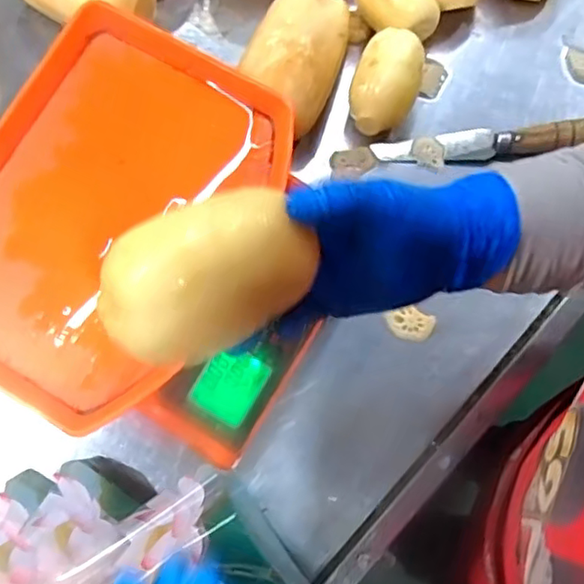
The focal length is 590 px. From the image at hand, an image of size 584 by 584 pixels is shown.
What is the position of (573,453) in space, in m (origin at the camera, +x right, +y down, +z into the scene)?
(0.127, 0.074, 0.266)

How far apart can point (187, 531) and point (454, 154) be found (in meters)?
0.409

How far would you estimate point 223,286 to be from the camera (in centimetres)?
27.1

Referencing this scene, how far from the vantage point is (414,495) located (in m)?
0.477

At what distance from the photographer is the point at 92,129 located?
46.3 centimetres

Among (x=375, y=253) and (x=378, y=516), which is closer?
(x=375, y=253)

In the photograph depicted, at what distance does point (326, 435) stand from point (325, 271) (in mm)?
244

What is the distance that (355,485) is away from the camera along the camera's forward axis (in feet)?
1.668

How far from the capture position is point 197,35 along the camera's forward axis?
2.024ft

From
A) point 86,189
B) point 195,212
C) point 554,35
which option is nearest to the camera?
point 195,212

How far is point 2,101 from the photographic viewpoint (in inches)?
25.28

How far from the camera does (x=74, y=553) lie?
0.454 metres

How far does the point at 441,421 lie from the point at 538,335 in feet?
0.358

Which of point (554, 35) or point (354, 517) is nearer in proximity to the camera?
point (354, 517)

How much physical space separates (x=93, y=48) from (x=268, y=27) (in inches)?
5.97

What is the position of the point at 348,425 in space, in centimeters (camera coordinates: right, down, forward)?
(5.2, 12.3, 53.1)

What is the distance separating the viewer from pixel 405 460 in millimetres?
514

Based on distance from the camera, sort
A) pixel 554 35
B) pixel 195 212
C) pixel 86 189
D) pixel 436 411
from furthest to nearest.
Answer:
pixel 554 35 > pixel 436 411 > pixel 86 189 > pixel 195 212

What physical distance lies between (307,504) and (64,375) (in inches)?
9.13

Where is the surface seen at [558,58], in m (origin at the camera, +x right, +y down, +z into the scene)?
(0.251, -0.216, 0.603)

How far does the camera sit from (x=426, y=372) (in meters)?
0.537

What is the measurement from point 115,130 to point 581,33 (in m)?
0.453

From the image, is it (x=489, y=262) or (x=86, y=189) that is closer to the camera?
(x=489, y=262)
